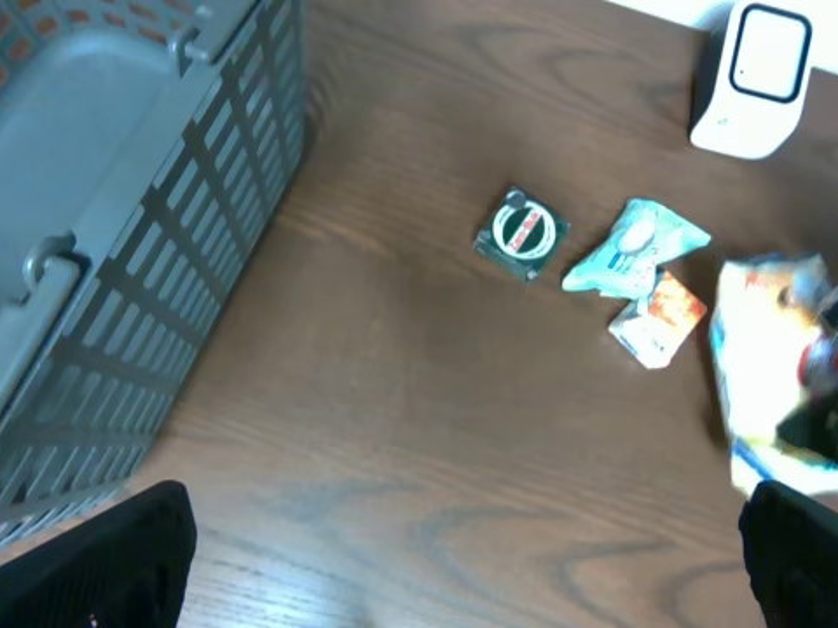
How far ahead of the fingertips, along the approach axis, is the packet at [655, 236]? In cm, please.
40.4cm.

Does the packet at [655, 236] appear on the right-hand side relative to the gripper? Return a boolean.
True

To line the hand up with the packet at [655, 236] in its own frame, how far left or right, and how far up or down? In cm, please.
16.8cm right and 8.4cm down.

